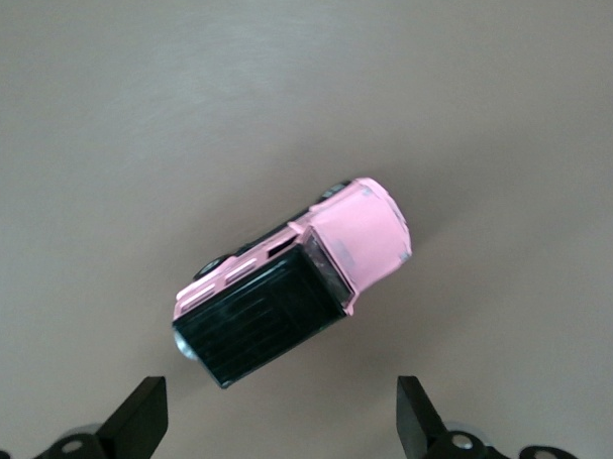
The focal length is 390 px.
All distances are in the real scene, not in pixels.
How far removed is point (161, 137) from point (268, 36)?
75 millimetres

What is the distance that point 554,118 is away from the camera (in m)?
0.216

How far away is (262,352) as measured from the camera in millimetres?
181

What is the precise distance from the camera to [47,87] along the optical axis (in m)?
0.195

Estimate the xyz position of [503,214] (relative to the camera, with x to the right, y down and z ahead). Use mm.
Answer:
(114, -9, 226)

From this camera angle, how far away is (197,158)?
0.208 metres

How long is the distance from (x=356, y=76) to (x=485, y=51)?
6.9 cm

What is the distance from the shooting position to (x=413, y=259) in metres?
0.229

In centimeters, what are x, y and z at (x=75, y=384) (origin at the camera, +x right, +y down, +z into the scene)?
(-13.8, 9.3, 23.1)

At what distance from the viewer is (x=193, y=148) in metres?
0.206

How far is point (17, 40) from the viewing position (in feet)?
0.621

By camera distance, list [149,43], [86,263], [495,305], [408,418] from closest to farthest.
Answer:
[408,418], [149,43], [86,263], [495,305]

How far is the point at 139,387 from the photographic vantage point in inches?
5.42

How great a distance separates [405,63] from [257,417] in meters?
0.225

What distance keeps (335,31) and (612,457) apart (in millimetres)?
334

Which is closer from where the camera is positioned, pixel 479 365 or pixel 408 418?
pixel 408 418

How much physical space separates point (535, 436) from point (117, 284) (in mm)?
288

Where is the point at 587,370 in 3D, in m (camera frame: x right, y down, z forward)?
(0.184, 0.093, 0.253)

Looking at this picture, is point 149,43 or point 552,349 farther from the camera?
point 552,349

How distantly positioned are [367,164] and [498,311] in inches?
4.86

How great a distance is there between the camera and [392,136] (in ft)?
0.697

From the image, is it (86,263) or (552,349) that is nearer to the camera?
(86,263)

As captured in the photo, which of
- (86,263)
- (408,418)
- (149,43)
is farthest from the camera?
(86,263)
